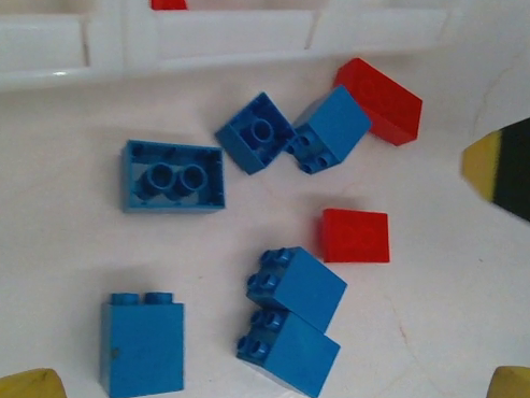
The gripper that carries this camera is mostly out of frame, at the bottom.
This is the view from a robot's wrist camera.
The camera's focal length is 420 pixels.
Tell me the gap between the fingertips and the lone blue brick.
About 10.3 cm.
